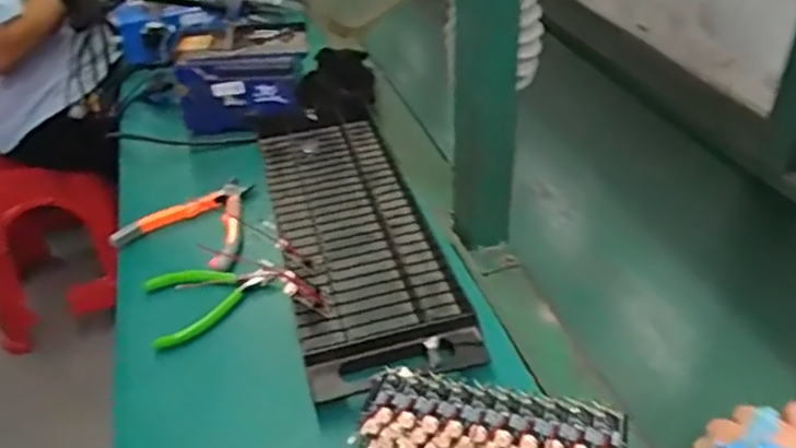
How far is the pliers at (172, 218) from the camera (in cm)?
71.9
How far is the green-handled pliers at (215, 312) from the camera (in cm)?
63.4
